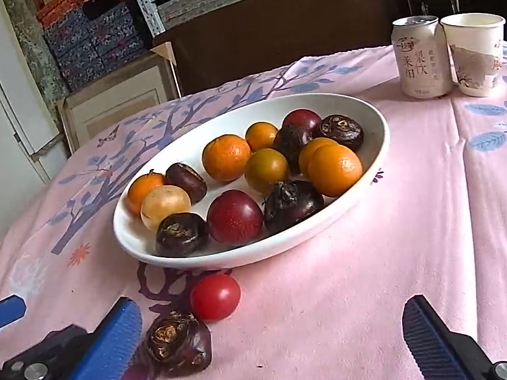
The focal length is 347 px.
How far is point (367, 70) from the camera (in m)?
0.471
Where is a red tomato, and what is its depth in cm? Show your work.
Position in the image: (215, 297)
Opposite edges: (191, 307), (240, 288)
Size in the image = √((240 - 191)² + (307 - 288)²) = 53 px
Physical size ≈ 3.3 cm
Depth = focal length · physical size / size in the image = 347 · 3.3 / 53 = 21.6 cm
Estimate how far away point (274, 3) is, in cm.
102.8
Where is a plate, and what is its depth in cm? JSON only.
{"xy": [375, 151], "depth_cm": 24.9}
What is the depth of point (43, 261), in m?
0.348
